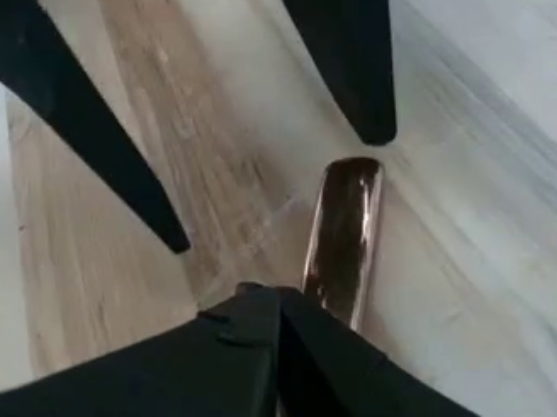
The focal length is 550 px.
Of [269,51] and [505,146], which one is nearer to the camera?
[505,146]

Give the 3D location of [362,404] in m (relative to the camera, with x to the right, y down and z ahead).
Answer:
(0.009, 0.022, 0.063)

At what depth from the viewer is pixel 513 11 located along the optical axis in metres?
0.154

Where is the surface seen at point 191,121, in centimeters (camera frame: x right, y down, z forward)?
(-2.7, -2.6, 16.4)

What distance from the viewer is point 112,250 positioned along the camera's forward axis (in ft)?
0.472

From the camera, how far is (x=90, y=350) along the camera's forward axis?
12.8cm

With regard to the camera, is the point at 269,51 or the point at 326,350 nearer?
the point at 326,350

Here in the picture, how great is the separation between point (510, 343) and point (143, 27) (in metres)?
0.161

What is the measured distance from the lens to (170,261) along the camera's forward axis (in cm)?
13.6

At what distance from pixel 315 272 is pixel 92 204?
0.074 m

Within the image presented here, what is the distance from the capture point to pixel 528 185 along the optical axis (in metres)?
0.123

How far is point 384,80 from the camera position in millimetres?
117

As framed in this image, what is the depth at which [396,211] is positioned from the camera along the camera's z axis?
0.128 m

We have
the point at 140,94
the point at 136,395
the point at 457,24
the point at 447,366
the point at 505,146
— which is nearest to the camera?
the point at 136,395

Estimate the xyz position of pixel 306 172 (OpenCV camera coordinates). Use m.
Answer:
(0.007, -0.009, 0.141)

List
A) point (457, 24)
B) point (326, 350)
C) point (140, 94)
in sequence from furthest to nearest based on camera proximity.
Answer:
1. point (140, 94)
2. point (457, 24)
3. point (326, 350)

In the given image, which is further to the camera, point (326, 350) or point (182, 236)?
point (182, 236)

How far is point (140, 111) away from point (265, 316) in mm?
107

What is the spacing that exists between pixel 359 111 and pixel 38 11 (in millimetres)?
67

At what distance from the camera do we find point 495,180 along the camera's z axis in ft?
0.413

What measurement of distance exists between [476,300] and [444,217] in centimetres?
2.0

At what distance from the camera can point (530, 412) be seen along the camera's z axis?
98mm

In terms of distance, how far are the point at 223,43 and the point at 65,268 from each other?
0.089 metres
